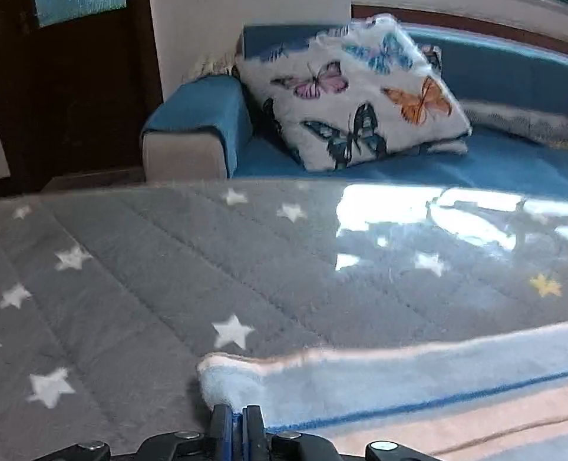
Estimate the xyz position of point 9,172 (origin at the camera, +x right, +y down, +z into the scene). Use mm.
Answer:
(-1376, -356, 1918)

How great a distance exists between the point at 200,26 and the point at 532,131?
4.592ft

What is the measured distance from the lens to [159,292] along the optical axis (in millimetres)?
237

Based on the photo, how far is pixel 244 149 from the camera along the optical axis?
1275 mm

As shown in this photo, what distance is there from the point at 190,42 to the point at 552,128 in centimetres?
151.8

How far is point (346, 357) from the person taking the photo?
0.632ft

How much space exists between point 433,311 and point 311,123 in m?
1.065

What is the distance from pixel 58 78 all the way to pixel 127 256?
2.021 metres

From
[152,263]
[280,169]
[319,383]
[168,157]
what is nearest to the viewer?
[319,383]

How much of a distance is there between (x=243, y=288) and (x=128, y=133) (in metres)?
1.952

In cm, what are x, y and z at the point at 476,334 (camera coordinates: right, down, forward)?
(10.0, 5.0, 20.7)

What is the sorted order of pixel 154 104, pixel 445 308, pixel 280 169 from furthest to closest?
pixel 154 104
pixel 280 169
pixel 445 308

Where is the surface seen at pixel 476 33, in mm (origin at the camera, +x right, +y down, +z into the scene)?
(898, -945, 1753)

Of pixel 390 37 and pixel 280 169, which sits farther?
pixel 390 37

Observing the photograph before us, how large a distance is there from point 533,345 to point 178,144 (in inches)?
35.38

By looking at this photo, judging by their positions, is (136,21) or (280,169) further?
(136,21)

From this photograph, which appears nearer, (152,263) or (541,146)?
(152,263)

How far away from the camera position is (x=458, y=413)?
0.166m

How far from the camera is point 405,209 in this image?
1.051 feet

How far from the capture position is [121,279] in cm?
24.9

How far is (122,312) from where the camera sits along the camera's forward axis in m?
0.222

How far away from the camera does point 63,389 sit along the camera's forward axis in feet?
0.575

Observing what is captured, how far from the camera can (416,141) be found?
1.281 meters
